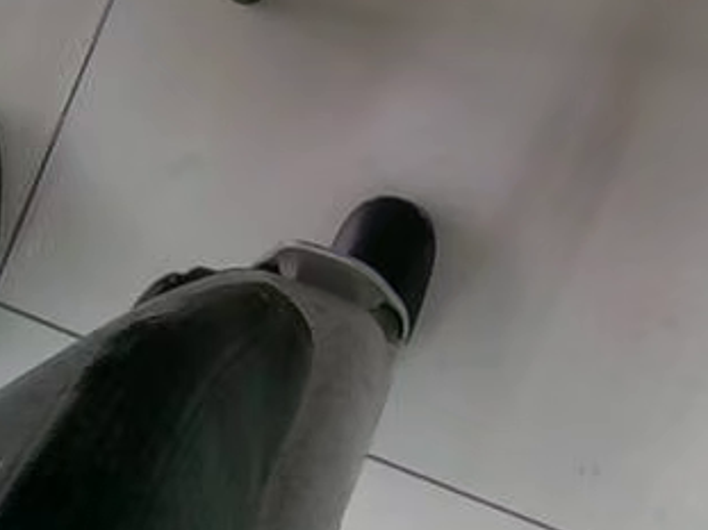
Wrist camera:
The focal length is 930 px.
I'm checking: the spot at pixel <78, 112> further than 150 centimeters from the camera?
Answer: no
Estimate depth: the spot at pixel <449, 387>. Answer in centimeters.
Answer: 61.5 centimeters
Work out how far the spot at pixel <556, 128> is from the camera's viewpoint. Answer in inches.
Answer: 23.2 inches
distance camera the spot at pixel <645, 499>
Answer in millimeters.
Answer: 611 millimeters
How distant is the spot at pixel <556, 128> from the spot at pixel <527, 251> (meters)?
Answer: 0.083 meters
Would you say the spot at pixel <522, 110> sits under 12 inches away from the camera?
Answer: no
